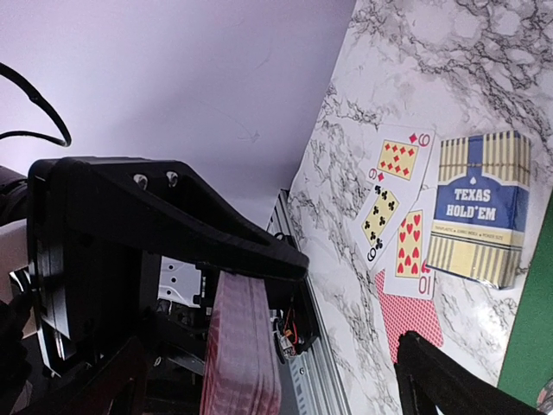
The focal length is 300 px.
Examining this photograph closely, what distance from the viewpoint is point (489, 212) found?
0.140 meters

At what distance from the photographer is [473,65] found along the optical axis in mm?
174

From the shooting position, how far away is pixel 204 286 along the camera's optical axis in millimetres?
375

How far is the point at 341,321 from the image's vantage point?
31.0 cm

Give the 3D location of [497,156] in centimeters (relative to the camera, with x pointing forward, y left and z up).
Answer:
(13.8, -13.3, 2.9)

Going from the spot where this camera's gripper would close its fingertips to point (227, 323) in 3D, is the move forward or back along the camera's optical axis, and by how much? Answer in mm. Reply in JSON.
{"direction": "back", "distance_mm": 31}

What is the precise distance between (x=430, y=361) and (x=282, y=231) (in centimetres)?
49.0

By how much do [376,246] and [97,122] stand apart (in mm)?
503

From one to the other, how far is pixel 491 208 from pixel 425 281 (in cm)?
8.7

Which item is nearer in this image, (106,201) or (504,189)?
(106,201)

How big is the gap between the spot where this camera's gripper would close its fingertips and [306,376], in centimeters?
32.7

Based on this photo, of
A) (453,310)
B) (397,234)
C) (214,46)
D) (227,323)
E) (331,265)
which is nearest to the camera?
(227,323)

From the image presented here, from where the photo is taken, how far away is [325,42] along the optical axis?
0.432 metres

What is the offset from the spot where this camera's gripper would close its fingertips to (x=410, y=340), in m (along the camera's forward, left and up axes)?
(-0.007, -0.047, 0.006)

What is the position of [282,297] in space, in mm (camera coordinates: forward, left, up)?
(418, -19, -134)

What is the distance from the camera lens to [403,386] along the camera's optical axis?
0.085 metres

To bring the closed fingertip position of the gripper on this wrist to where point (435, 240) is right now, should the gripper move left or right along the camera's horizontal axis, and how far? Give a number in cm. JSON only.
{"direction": "right", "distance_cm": 11.2}

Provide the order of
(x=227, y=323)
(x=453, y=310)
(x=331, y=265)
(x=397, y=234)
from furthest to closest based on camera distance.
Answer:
(x=331, y=265), (x=397, y=234), (x=453, y=310), (x=227, y=323)

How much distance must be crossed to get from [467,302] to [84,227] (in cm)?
21.6

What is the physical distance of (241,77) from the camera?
1.509 feet

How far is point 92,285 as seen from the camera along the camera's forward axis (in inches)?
3.89

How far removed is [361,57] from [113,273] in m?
0.372

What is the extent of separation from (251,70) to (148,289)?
41.0 cm

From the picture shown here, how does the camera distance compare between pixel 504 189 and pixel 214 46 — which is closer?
pixel 504 189

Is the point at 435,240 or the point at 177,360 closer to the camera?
the point at 177,360

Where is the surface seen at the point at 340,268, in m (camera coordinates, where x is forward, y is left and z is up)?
(0.334, -0.083, -0.073)

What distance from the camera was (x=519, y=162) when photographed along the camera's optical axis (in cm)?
12.5
